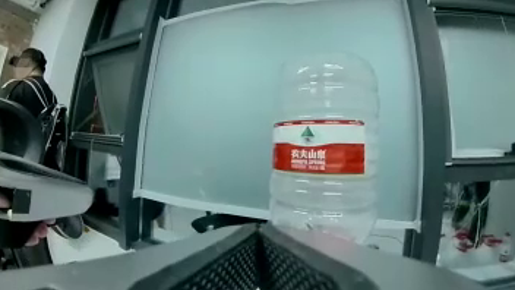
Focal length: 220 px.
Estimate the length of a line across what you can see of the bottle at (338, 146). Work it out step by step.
Physical size ≈ 19.6 cm
Edges: (273, 145), (376, 148)
Size in the image = sqrt((376 - 273)^2 + (148 - 145)^2) = 103 px
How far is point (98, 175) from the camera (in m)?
1.481
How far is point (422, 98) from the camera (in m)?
0.846
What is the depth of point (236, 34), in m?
1.210
